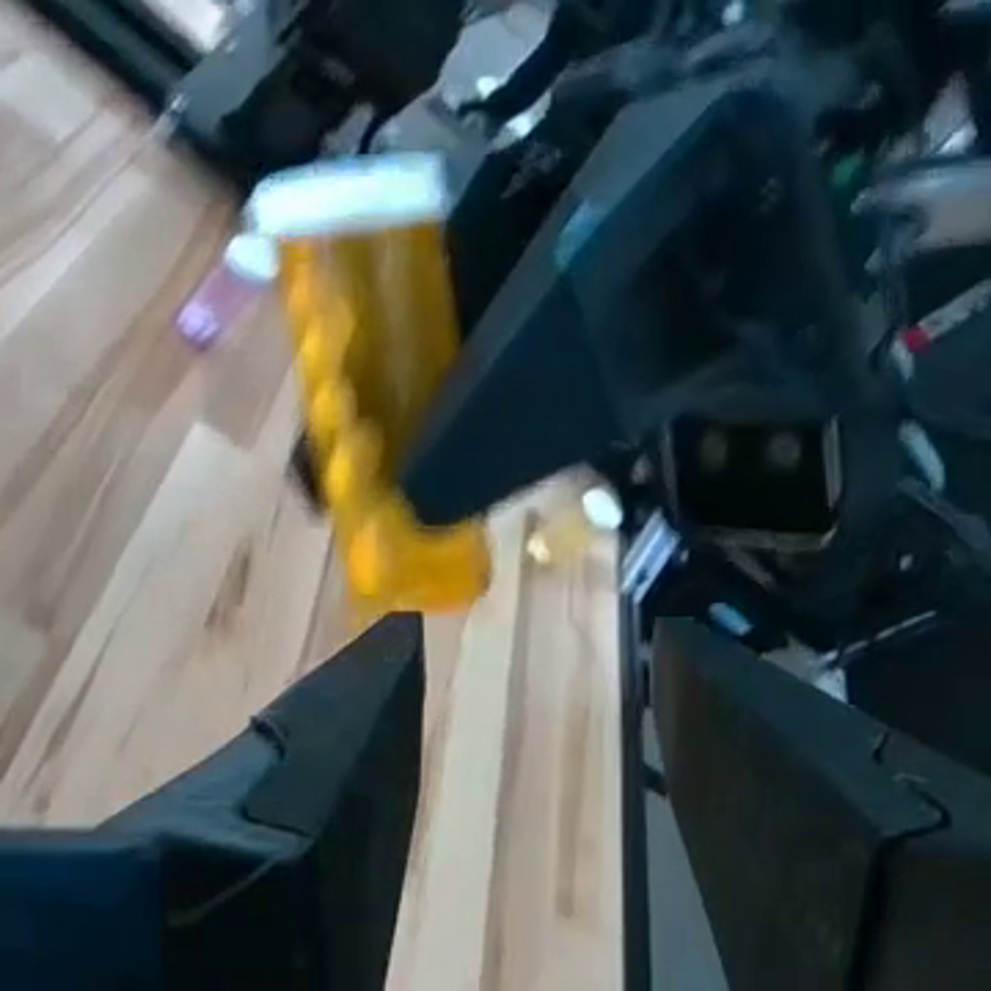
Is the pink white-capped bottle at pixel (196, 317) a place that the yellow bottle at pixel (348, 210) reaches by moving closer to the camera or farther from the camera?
Farther

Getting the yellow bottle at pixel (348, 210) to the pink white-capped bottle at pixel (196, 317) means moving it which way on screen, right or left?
Left

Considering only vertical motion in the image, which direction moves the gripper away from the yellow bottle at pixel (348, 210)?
Down

